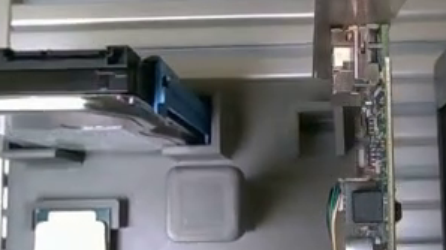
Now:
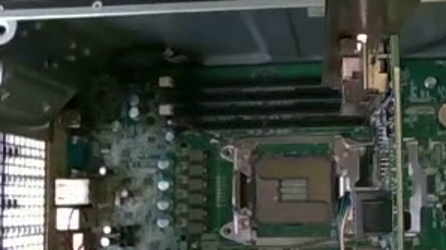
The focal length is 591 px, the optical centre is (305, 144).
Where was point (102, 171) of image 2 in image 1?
out of view
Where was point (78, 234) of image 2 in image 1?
out of view
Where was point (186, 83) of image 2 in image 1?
out of view
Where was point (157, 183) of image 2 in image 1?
out of view
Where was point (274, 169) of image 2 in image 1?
out of view
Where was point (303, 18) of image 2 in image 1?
out of view
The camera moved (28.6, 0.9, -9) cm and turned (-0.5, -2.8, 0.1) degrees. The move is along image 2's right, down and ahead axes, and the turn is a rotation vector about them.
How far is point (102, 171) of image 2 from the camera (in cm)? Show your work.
Match in image 1: out of view, so can't triangulate
Depth by eye: about 41.7 cm
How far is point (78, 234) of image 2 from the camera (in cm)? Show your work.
Match in image 1: out of view, so can't triangulate
Depth by eye: about 41.1 cm
